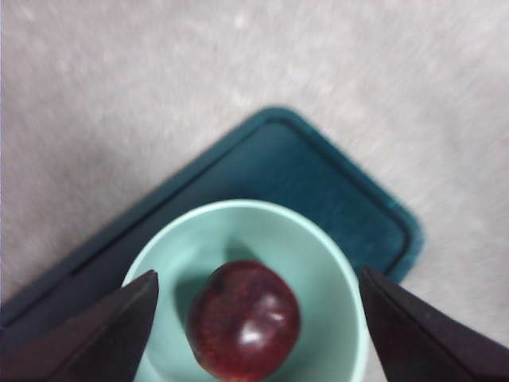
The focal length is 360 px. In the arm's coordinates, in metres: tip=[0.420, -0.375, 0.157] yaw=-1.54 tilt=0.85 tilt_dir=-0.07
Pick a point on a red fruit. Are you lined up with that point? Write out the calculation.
Red fruit: pixel (242, 328)
Going straight down, the gripper lands at: (249, 309)
Error right in the image ~ -0.003 m
Error up in the image ~ -0.009 m
Image right, in the arm's axes = (cos(yaw), sin(yaw)) = (cos(-1.54), sin(-1.54)) = (0.031, -1.000)
Image up, in the arm's axes = (-sin(yaw), cos(yaw)) = (1.000, 0.031)
Move = error right * image right + error up * image up = -0.003 * (0.031, -1.000) + (-0.009) * (1.000, 0.031) = (-0.009, 0.003) m
New position = tip + move = (0.420, -0.375) + (-0.009, 0.003) = (0.411, -0.372) m
Distance to move = sqrt((-0.009)**2 + 0.003**2) = 0.009 m
Lined up (within 0.02 m)? 0.009 < 0.02, so yes
